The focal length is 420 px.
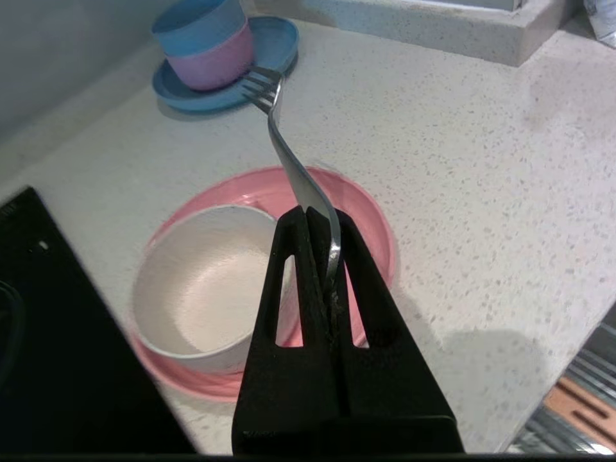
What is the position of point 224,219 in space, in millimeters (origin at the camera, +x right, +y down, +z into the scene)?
(-62, -9, 303)

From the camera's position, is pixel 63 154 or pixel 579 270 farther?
pixel 63 154

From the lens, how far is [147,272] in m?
0.283

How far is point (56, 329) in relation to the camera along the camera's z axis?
335 millimetres

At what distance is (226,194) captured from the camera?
0.365 metres

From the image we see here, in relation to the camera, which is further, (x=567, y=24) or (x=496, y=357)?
(x=567, y=24)

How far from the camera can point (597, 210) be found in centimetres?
28.5

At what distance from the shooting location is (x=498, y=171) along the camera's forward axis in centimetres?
32.7

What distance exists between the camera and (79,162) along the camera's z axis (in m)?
0.497

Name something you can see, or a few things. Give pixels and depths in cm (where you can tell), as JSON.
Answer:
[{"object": "pink plate", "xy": [369, 218], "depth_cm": 30.5}, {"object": "stacked bowls", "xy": [206, 42], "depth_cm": 44.2}, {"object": "cream bowl", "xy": [201, 283], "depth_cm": 31.8}, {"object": "counter", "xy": [478, 160], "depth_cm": 34.0}, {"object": "rack", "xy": [605, 404]}, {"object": "blue plate", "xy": [278, 46], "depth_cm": 51.9}]

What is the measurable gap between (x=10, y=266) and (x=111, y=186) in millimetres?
129

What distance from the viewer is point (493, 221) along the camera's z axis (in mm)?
299

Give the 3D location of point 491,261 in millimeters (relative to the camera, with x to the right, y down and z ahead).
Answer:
(116, 19, 278)

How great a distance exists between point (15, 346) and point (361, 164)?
1.093 ft

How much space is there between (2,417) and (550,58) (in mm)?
546

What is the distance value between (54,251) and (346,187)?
0.963 ft

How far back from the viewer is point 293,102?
458mm

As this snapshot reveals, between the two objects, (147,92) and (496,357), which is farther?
(147,92)
